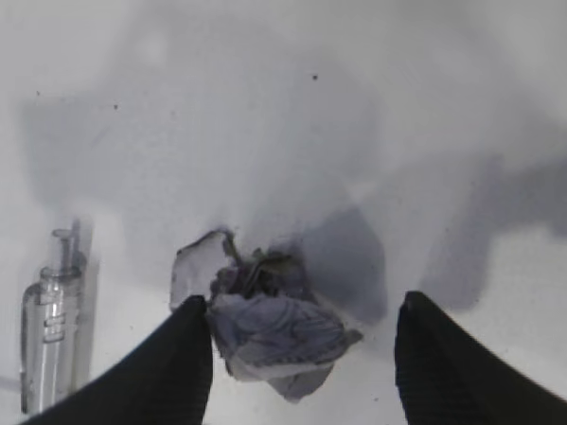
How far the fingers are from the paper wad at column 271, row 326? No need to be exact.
About 2cm.
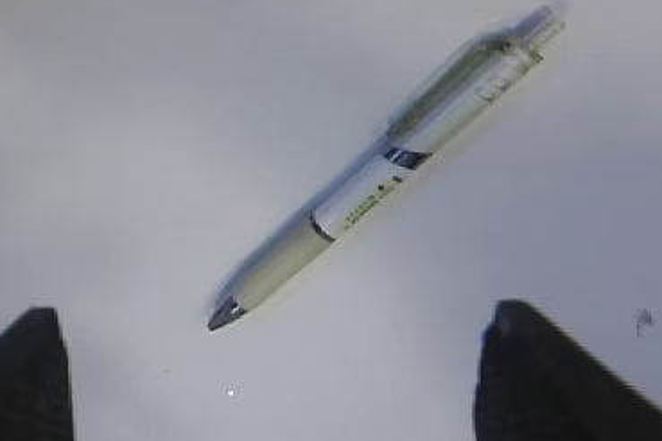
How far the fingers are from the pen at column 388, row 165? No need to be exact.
About 15cm.
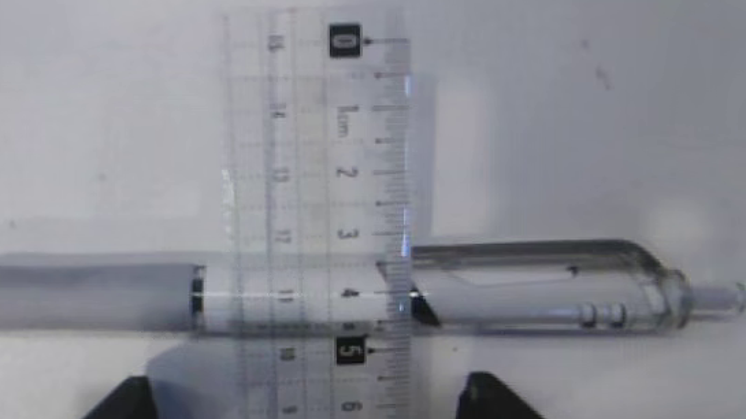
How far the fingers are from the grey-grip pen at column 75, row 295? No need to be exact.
About 4cm.
